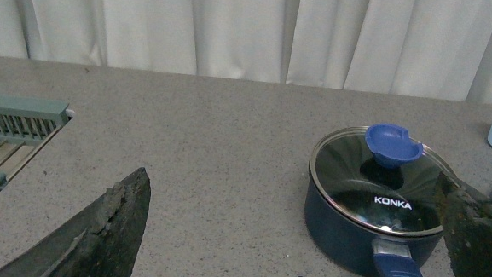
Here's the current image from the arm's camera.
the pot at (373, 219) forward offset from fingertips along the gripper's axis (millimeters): 153
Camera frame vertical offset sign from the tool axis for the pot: down
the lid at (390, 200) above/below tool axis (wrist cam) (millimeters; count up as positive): -177
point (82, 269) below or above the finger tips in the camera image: below
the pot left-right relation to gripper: right
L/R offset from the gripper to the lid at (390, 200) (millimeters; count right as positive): +124
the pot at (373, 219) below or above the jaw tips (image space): below
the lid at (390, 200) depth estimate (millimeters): 343
